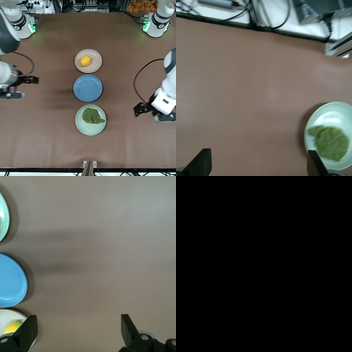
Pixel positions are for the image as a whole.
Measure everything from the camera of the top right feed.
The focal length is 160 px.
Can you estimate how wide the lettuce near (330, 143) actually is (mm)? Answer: 98 mm.
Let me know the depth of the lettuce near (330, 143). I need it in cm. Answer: 47.5 cm.
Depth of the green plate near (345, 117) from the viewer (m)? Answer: 0.503 m.
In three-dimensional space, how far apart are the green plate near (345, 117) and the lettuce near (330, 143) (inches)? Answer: 3.8 in.
